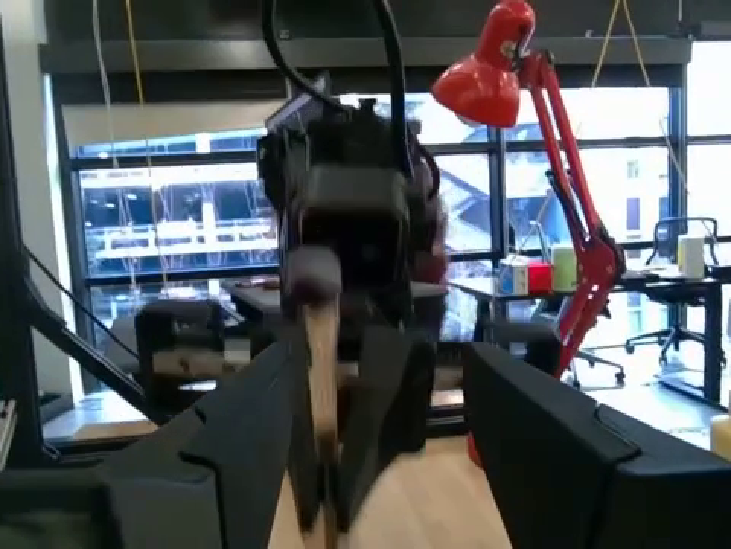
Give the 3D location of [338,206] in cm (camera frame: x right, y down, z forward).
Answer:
(-1.1, -2.8, 20.2)

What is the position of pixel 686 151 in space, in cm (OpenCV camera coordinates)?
(242.3, -93.0, 384.4)

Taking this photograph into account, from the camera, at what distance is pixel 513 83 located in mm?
623

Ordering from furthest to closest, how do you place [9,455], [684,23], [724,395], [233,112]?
[684,23] → [233,112] → [724,395] → [9,455]

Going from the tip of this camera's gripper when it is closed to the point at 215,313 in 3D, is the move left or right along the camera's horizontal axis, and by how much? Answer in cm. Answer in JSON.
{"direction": "left", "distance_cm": 7.3}

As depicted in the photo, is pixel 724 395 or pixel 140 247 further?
pixel 140 247

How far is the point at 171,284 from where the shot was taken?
349.1 cm

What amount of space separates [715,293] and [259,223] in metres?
2.831

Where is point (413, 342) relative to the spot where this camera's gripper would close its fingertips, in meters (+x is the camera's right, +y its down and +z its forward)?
(0.014, 0.008, 0.085)

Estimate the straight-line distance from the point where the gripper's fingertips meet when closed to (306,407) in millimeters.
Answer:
70

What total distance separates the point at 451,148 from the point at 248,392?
3628 millimetres

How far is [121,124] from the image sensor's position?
3334mm

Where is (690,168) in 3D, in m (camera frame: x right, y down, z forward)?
(2.473, -0.808, 3.871)

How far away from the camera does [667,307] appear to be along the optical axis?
366.8 cm

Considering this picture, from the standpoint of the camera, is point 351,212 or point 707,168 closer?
point 351,212

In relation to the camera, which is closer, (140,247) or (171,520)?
(171,520)

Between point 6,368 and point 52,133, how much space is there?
10.836ft

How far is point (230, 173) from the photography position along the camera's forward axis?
11.402 feet

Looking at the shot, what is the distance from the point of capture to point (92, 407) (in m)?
3.172

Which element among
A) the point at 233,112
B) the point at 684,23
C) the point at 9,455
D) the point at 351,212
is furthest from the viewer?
the point at 684,23

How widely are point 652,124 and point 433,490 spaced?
13.244 ft

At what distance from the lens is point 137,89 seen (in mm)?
3322

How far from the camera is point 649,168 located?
12.423 feet

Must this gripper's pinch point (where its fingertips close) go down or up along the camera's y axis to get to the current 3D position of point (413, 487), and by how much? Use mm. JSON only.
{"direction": "down", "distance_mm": 229}

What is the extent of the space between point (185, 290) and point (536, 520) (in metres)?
3.682

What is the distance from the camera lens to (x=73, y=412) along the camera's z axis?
10.286 ft

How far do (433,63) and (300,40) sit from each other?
36.89 inches
